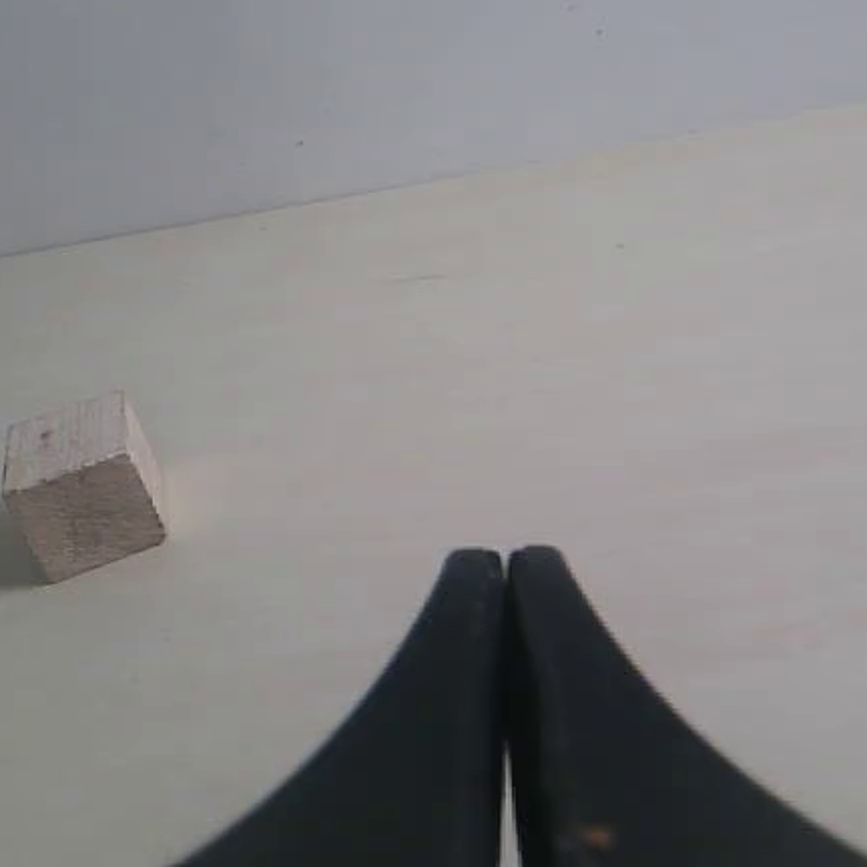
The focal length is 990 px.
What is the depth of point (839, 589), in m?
0.33
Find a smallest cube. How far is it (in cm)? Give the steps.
Position in the image: (83, 476)
Opposite edges: (55, 412), (109, 561)
Apparent span = √((109 − 55)² + (561 − 412)²) = 158 px
True span ≈ 6.6 cm
Depth = focal length × true span / apparent span = 990 × 6.6 / 158 = 41.4 cm
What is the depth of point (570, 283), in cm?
53.4
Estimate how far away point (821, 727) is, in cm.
29.1
